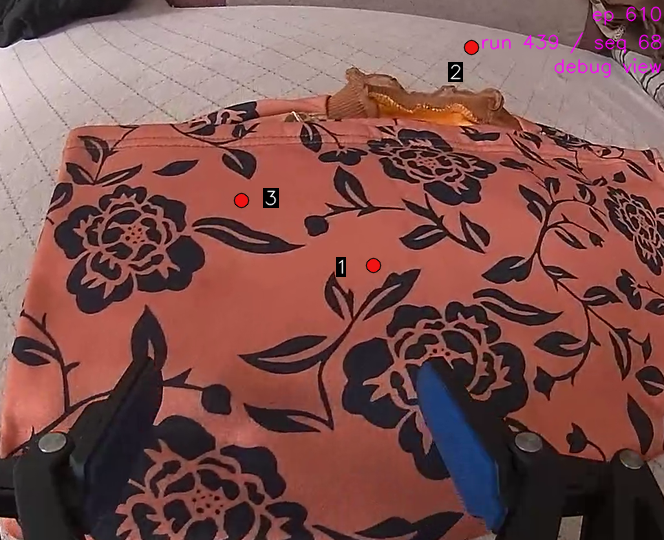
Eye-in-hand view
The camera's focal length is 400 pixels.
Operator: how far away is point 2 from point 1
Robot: The distance is about 15.2 inches.
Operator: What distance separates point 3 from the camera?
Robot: 7.5 inches or so.
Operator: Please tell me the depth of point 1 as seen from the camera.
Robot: Around 7.0 inches.
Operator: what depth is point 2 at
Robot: Roughly 16.1 inches.
